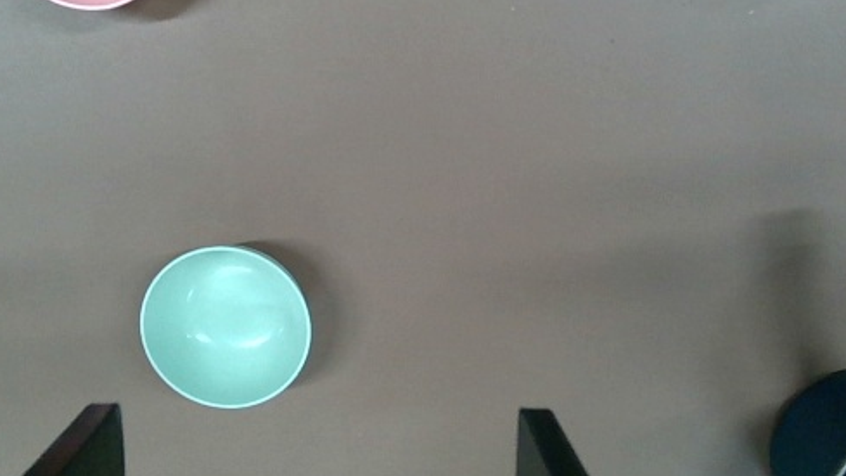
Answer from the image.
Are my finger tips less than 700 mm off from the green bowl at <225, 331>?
Yep.

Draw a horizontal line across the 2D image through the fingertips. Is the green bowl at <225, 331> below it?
Nope.

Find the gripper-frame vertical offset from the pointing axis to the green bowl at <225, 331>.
119 mm down.

